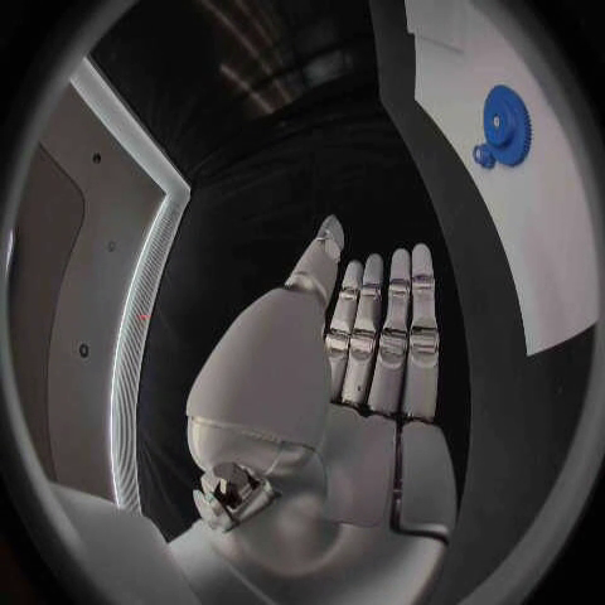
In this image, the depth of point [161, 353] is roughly 0.902 m.
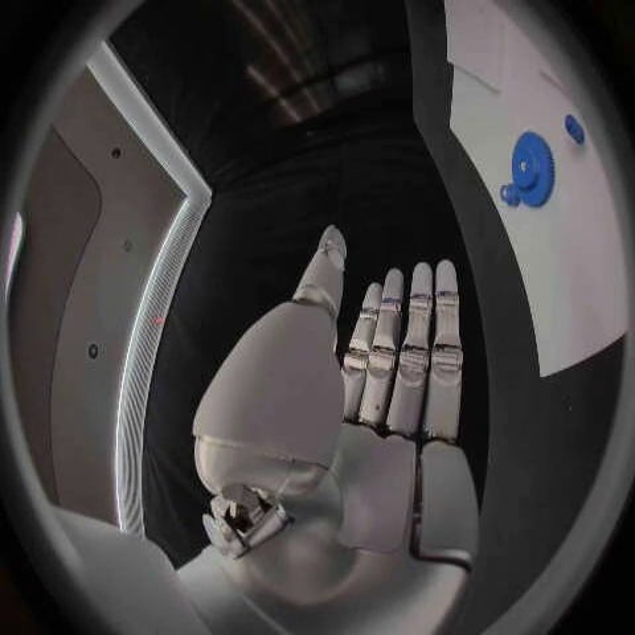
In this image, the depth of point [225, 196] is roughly 1.262 m.
